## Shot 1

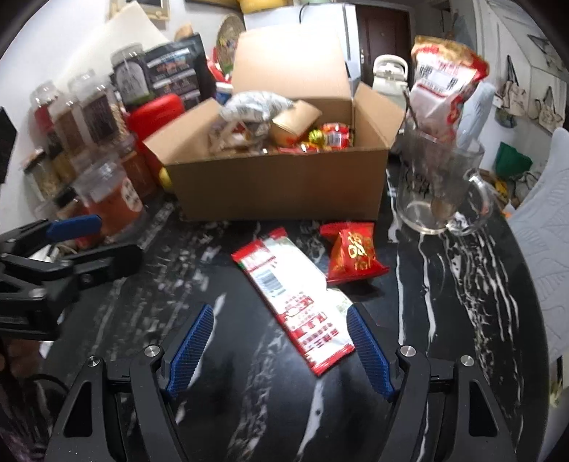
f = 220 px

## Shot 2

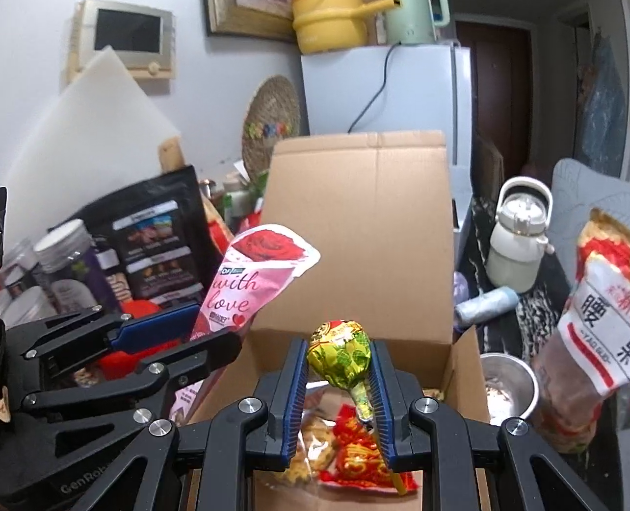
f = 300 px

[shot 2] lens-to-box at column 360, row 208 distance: 13.4 inches
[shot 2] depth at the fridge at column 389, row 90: 30.2 inches
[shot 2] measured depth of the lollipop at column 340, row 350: 4.3 inches
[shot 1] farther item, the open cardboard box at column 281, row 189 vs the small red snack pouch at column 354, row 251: the open cardboard box
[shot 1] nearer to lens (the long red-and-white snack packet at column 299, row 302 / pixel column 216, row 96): the long red-and-white snack packet at column 299, row 302
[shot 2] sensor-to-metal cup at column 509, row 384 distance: 11.1 inches
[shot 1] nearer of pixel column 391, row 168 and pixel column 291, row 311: pixel column 291, row 311
